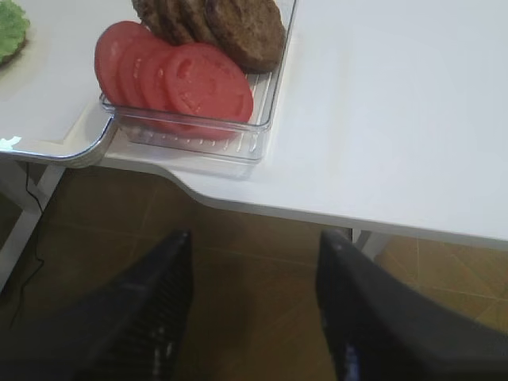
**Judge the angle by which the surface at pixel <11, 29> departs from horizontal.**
28 deg

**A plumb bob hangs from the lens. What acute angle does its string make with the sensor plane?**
60 deg

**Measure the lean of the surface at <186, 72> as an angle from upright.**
56 deg

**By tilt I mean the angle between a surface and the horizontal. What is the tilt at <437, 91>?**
0 deg

